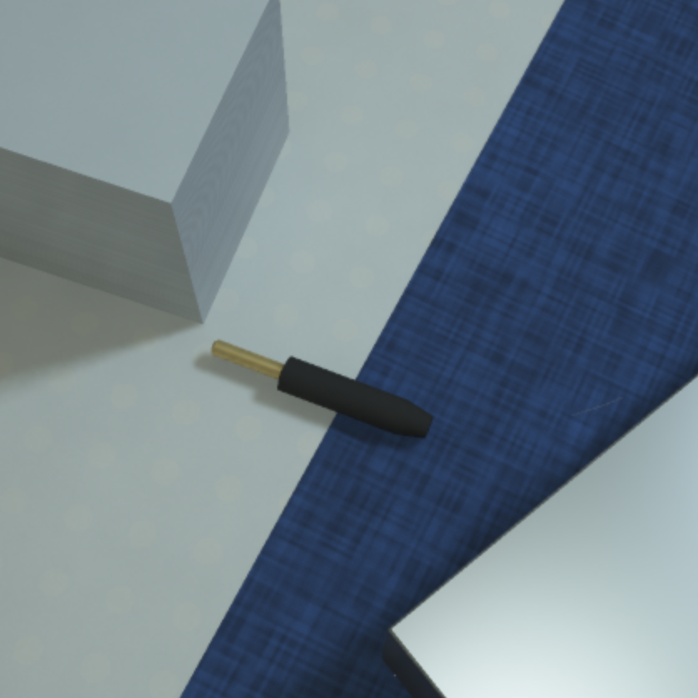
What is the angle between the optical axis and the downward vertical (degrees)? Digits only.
23
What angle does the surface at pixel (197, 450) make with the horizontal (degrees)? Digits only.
0
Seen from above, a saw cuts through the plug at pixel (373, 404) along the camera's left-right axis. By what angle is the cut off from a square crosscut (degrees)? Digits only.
69
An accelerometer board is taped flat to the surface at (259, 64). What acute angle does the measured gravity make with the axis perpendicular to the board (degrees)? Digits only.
90
